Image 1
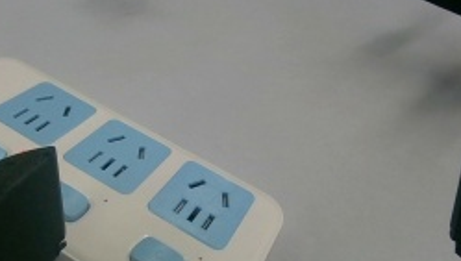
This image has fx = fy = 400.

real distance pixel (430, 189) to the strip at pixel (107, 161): 0.194 meters
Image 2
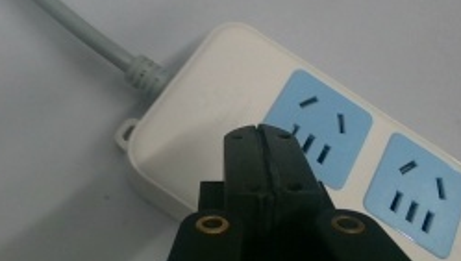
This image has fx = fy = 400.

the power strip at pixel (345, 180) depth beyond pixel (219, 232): 0.067 meters
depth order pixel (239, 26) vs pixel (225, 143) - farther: pixel (239, 26)
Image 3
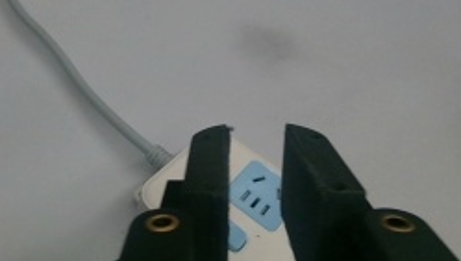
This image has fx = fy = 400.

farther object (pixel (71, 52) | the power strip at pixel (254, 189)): pixel (71, 52)
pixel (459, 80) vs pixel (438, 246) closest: pixel (438, 246)
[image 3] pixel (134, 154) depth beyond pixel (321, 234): 0.176 meters
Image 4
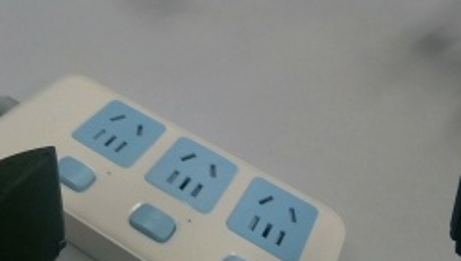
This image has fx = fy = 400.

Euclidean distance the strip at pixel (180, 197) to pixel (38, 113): 0.083 meters
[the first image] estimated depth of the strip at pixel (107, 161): 0.167 meters
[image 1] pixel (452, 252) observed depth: 0.213 meters
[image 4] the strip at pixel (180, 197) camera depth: 0.177 meters
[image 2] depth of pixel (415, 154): 0.146 meters
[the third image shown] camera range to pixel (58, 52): 0.293 meters
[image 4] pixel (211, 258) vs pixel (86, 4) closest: pixel (211, 258)
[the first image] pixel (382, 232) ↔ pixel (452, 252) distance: 0.039 meters
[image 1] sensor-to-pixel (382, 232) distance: 0.213 meters
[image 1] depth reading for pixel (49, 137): 0.169 meters
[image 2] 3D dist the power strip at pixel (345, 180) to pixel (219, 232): 0.079 meters
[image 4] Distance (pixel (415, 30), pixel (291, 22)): 0.135 meters
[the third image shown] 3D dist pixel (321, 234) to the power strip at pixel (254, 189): 0.144 meters
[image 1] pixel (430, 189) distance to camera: 0.249 meters
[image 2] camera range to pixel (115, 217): 0.144 meters
